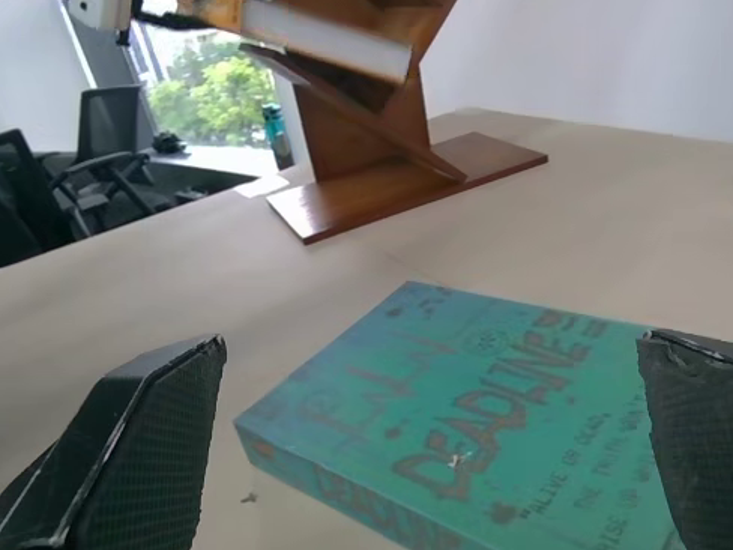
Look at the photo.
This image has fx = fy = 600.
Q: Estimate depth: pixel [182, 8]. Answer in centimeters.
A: Roughly 48.5 cm.
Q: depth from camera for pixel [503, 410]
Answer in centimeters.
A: 28.6 cm or so.
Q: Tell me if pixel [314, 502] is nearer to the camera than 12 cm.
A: no
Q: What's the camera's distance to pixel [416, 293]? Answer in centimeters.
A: 40.2 cm, roughly.
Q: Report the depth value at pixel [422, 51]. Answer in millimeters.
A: Roughly 583 mm from the viewpoint.
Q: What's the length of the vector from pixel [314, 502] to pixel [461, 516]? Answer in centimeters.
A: It comes to 9.2 cm.
